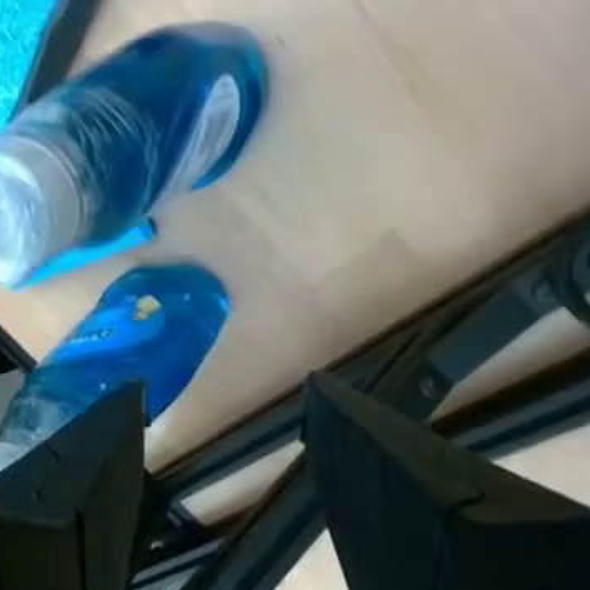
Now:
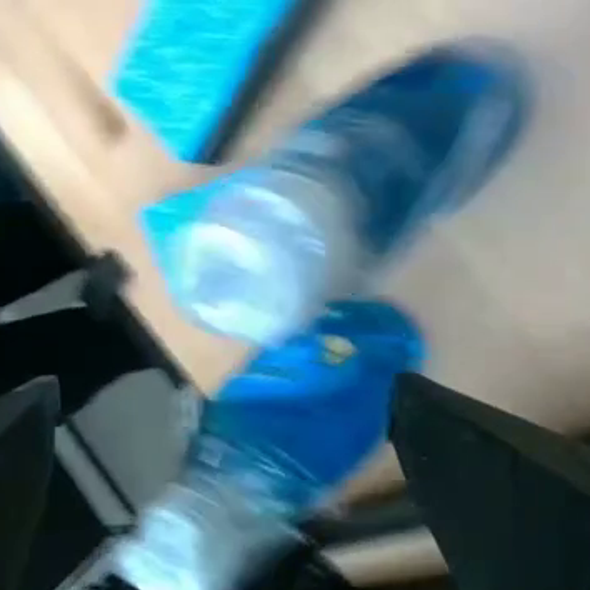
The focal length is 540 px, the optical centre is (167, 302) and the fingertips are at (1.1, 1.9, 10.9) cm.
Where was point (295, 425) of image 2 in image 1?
[112, 376]
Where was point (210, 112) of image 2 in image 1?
[9, 98]
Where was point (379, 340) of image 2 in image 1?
[180, 295]
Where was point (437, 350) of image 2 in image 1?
[235, 301]
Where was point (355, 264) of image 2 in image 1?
[81, 210]
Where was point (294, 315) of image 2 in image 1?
[25, 254]
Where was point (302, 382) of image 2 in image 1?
[116, 339]
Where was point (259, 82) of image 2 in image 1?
[49, 67]
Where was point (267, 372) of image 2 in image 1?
[86, 335]
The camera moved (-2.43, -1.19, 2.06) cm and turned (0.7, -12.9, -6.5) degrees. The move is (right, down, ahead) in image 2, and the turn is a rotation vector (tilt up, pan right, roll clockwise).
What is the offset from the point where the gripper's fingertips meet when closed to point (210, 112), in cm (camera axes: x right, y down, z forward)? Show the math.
In image 1: (9, 98)
Lens distortion: small
Corrected for the turn = (9, 98) rotated by (-0.7, 12.9, 6.5) degrees = (157, 103)
Shift in x = 157 - 210 = -53 px
Pixels from centre = 157 - 167 = -10 px
Depth = (focal length · move right - pixels from centre · move ahead) / shift = (540 · (-2.43) - (-10) · 2.06) / (-53) = (-1312.2 - (-20.6)) / (-53) = -1291.6 / (-53) = 24.4 cm
Right of the camera = (x - centre x) · depth / focal length = (210 - 167) · 24.4 / 540 = 1.9 cm
Down from the camera = (y - centre y) · depth / focal length = (112 - 302) · 24.4 / 540 = -8.6 cm
Offset = (right, down, depth) - fingertips = (1.9, -8.6, 24.4) - (1.1, 1.9, 10.9) = (0.8, -10.5, 13.5) cm
Between the fingers? no
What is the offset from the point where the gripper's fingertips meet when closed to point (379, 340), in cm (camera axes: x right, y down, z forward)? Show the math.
In image 1: (180, 295)
Lens distortion: small
Corrected for the turn = (180, 295) rotated by (-0.7, 12.9, 6.5) degrees = (305, 310)
Shift in x = 305 - 379 = -74 px
Pixels from centre = 305 - 167 = 138 px
Depth = (focal length · move right - pixels from centre · move ahead) / shift = (540 · (-2.43) - 138 · 2.06) / (-74) = (-1312.2 - 284.28) / (-74) = -1596.48 / (-74) = 21.6 cm
Right of the camera = (x - centre x) · depth / focal length = (379 - 167) · 21.6 / 540 = 8.5 cm
Down from the camera = (y - centre y) · depth / focal length = (340 - 302) · 21.6 / 540 = 1.5 cm
Offset = (right, down, depth) - fingertips = (8.5, 1.5, 21.6) - (1.1, 1.9, 10.9) = (7.4, -0.4, 10.7) cm
Between the fingers? no
